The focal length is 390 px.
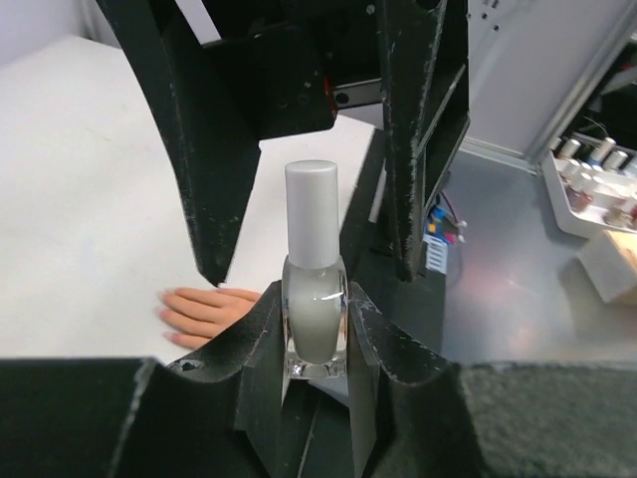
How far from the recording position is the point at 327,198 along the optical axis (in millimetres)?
114

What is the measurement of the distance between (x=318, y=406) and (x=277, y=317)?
338 mm

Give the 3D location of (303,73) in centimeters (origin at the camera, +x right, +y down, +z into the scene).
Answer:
(-0.7, -6.8, 15.5)

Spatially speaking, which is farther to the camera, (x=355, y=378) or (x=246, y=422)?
(x=355, y=378)

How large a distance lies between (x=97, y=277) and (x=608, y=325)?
2.288 feet

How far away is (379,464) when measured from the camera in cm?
7.2

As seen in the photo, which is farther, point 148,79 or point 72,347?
point 72,347

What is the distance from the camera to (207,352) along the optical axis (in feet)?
0.27

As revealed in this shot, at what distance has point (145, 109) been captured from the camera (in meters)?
0.71

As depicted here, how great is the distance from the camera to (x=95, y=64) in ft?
2.57

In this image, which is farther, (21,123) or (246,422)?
(21,123)

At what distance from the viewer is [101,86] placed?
0.74m

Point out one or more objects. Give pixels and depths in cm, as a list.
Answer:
- nails [160,313]: 45.0 cm
- nail polish bottle [314,299]: 11.7 cm
- white cap [311,214]: 11.3 cm

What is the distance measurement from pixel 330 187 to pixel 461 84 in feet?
0.24

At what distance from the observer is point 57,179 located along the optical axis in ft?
1.86

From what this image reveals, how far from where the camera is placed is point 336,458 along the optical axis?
38.2 centimetres

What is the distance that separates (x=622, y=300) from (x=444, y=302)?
0.28 metres

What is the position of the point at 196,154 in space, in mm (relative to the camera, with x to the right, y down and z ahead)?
(-43, -31, 136)
